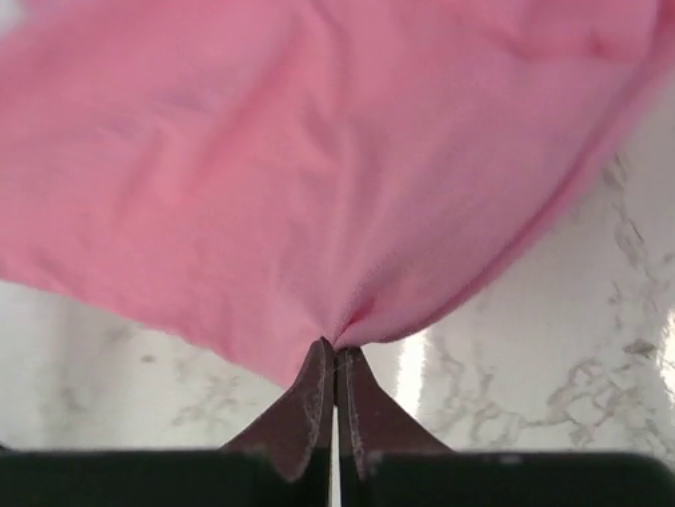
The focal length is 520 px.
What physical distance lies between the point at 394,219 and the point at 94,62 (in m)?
0.222

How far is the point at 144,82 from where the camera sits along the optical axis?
332 mm

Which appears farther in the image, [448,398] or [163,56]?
[163,56]

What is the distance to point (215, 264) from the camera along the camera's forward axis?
13.24 inches

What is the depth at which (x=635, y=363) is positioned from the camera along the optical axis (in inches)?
9.82

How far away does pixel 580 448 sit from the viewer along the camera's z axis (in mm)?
262

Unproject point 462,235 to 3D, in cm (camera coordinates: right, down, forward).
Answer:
(6.5, -0.9, 27.1)

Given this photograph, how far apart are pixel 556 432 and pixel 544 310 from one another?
0.065m

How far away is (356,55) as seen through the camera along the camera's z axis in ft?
0.945

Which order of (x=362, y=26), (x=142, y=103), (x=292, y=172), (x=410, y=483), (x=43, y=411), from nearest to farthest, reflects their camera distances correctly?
(x=410, y=483) → (x=362, y=26) → (x=292, y=172) → (x=142, y=103) → (x=43, y=411)

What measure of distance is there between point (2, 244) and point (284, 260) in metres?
0.211

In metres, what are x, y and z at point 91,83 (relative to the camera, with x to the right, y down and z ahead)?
(-0.158, -0.109, 0.342)

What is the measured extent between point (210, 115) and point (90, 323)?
0.231m

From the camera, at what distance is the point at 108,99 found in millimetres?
340

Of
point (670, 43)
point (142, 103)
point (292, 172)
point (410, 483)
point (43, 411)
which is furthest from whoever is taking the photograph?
point (43, 411)

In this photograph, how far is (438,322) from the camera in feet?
0.975

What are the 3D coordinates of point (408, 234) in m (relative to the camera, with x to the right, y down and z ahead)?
(0.038, -0.010, 0.278)

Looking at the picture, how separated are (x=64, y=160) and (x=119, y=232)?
0.060 metres

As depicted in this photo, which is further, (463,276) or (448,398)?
(448,398)

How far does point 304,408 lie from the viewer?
0.303 feet

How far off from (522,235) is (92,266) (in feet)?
0.915

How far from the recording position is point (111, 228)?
0.350 metres

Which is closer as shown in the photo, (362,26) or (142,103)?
(362,26)
